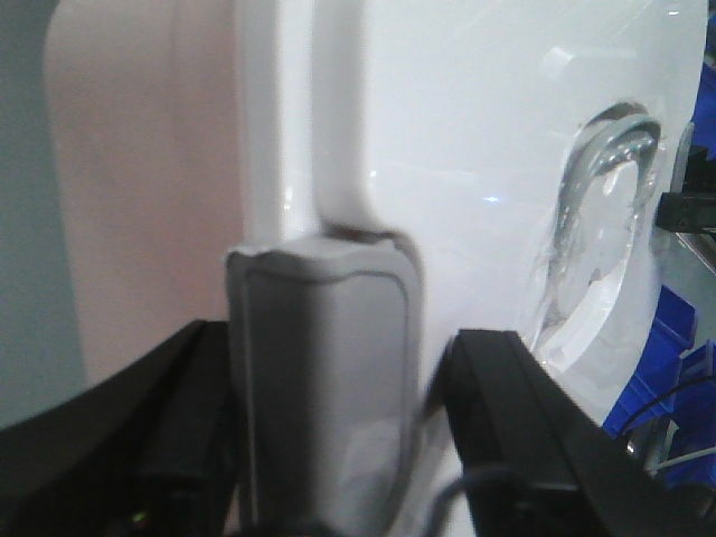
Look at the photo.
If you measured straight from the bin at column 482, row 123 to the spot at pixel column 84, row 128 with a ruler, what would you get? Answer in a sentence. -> The estimated distance from the spot at pixel column 84, row 128 to the bin at column 482, row 123 is 8.8 cm.
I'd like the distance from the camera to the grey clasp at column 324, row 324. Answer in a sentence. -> From the lens, the grey clasp at column 324, row 324 is about 8.4 cm away.
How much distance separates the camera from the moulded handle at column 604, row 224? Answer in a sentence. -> Measured from the camera, the moulded handle at column 604, row 224 is 23.4 cm away.
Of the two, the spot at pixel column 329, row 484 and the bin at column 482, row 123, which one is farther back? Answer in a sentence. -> Of the two, the spot at pixel column 329, row 484 and the bin at column 482, row 123, the farther is the bin at column 482, row 123.
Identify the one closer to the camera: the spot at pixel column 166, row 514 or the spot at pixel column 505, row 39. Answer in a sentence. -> Looking at the spot at pixel column 166, row 514 and the spot at pixel column 505, row 39, the camera sits closer to the spot at pixel column 166, row 514.
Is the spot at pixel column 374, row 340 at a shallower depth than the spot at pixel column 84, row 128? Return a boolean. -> True
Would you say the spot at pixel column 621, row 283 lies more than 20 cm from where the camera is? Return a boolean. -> True
